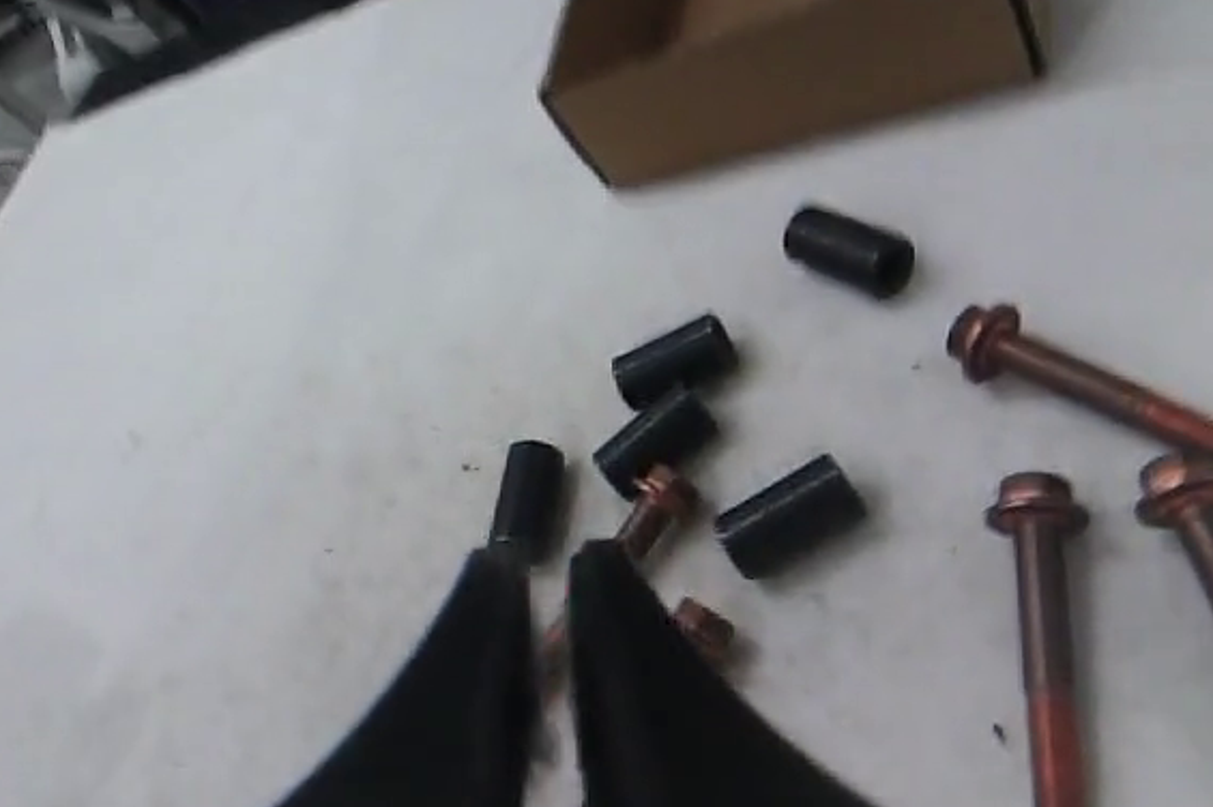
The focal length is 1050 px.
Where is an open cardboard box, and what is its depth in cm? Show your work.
Location: (810, 52)
Opposite edges: (559, 28), (1035, 28)
Size in the image = 1035 - 559 = 476 px
Actual size ~ 15.0 cm
Distance = focal length * actual size / size in the image = 1050 * 15.0 / 476 = 33.1 cm
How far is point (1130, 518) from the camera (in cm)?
22.3
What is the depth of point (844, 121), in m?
0.32
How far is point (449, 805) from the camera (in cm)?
7.6
